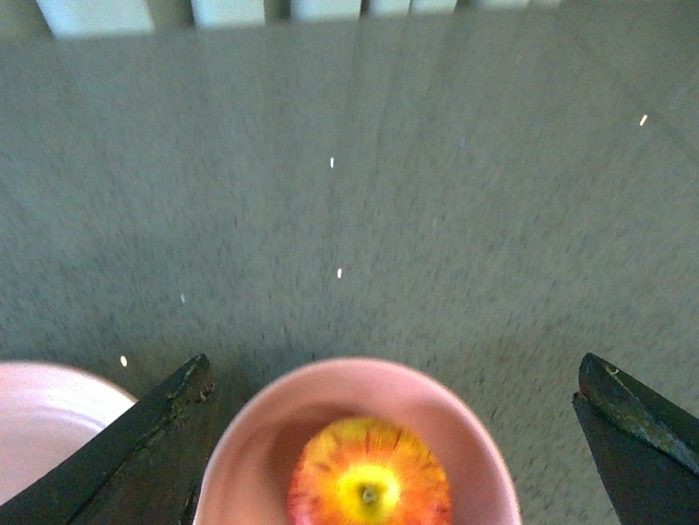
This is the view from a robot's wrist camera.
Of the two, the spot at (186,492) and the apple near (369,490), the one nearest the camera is the spot at (186,492).
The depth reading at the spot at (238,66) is 408 millimeters.
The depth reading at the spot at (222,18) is 435 millimeters.
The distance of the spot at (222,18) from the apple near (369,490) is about 451 millimeters.
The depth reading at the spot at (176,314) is 266 millimeters.
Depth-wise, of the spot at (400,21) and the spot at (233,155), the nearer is the spot at (233,155).
